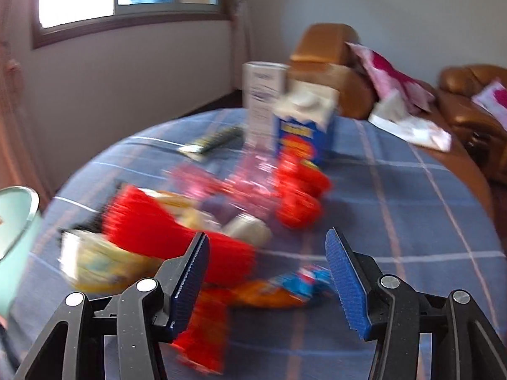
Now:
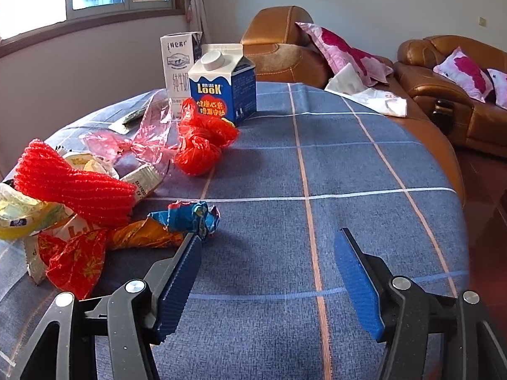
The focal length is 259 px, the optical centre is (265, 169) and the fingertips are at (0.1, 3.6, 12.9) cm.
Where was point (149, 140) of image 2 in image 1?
[247, 188]
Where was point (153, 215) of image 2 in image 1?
[279, 280]
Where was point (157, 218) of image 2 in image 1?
[282, 285]
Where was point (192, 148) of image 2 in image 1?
[300, 205]
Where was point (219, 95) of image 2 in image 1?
[309, 138]
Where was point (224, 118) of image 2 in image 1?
[313, 164]
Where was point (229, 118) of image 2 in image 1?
[317, 164]
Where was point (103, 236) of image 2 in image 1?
[224, 299]
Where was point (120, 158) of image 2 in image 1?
[210, 198]
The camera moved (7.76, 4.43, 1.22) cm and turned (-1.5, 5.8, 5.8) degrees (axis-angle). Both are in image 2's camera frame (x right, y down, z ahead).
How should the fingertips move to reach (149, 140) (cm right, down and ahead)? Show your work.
In image 1: (247, 188)
Lens distortion: too large to triangulate
Depth ≈ 24.7 cm
Right of the camera ≈ -12.0 cm
Down from the camera ≈ -3.0 cm
From the fingertips = (right, down, depth) - fingertips = (-12.0, -3.0, 24.7) - (0.1, 3.6, 12.9) = (-12.1, -6.6, 11.8) cm
If I closed now, would that point be between the fingertips? no
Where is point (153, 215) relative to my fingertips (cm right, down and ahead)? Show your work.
In image 1: (279, 280)
Lens distortion: too large to triangulate
Depth ≈ 16.1 cm
Right of the camera ≈ -7.5 cm
Down from the camera ≈ 3.1 cm
From the fingertips = (right, down, depth) - fingertips = (-7.5, 3.1, 16.1) - (0.1, 3.6, 12.9) = (-7.6, -0.5, 3.2) cm
If I closed now, would that point be between the fingertips? no
